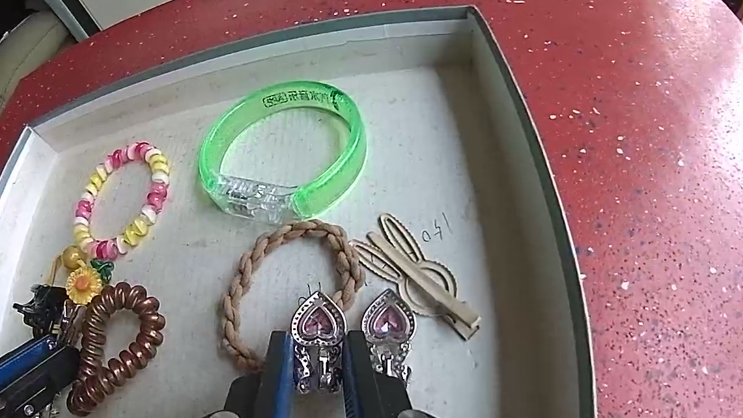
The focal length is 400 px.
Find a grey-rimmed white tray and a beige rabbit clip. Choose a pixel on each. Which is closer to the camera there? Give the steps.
Grey-rimmed white tray: at (434, 125), depth: about 16.3 cm
Beige rabbit clip: at (417, 279), depth: about 13.2 cm
Comparison: 13.2 < 16.3
Answer: beige rabbit clip
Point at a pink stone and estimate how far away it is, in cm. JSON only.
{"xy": [320, 325], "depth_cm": 13.1}
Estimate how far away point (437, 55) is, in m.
0.172
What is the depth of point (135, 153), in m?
0.200
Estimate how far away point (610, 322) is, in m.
0.112
